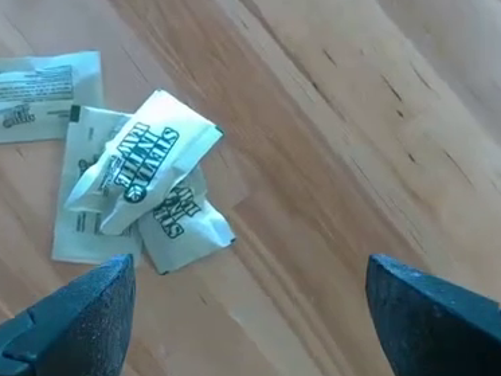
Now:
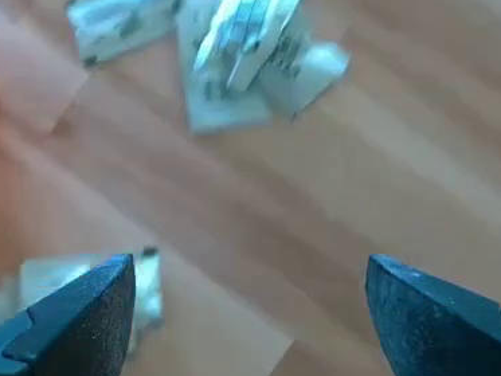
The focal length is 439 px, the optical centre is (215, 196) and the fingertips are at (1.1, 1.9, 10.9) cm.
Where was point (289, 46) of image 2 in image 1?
[177, 203]
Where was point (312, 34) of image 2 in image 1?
[206, 196]
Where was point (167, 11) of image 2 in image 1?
[63, 114]
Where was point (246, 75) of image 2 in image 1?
[123, 221]
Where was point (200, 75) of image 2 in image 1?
[73, 208]
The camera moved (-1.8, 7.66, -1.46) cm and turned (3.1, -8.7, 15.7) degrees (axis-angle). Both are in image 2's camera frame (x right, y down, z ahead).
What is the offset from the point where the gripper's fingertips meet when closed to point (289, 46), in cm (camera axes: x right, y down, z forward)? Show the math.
Match in image 1: (177, 203)
Lens distortion: small
Without the rotation = (177, 203) rotated by (-3.1, 8.7, -15.7) degrees = (250, 227)
Parallax in y = 227 − 46 = 181 px
Pixels from centre = 227 − 196 = 31 px
Depth = (focal length × move down − pixels from centre × move ahead) / parallax = (439 × 7.66 − 31 × (-1.46)) / 181 = (3362.74 − (-45.26)) / 181 = 3408 / 181 = 18.8 cm
Right of the camera = (x − centre x) × depth / focal length = (289 − 215) × 18.8 / 439 = 3.2 cm
Down from the camera = (y − centre y) × depth / focal length = (46 − 196) × 18.8 / 439 = -6.4 cm
From the fingertips = (right, down, depth) − fingertips = (3.2, -6.4, 18.8) − (1.1, 1.9, 10.9) = (2.1, -8.3, 7.9) cm
Between the fingers? no
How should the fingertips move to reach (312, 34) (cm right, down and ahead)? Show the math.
Match in image 1: (206, 196)
Lens distortion: small
Without the rotation = (206, 196) rotated by (-3.1, 8.7, -15.7) degrees = (276, 213)
Parallax in y = 213 − 34 = 179 px
Pixels from centre = 213 − 196 = 17 px
Depth = (focal length × move down − pixels from centre × move ahead) / parallax = (439 × 7.66 − 17 × (-1.46)) / 179 = (3362.74 − (-24.82)) / 179 = 3387.56 / 179 = 18.9 cm
Right of the camera = (x − centre x) × depth / focal length = (312 − 215) × 18.9 / 439 = 4.2 cm
Down from the camera = (y − centre y) × depth / focal length = (34 − 196) × 18.9 / 439 = -7.0 cm
From the fingertips = (right, down, depth) − fingertips = (4.2, -7.0, 18.9) − (1.1, 1.9, 10.9) = (3.1, -8.9, 8.0) cm
Between the fingers? no
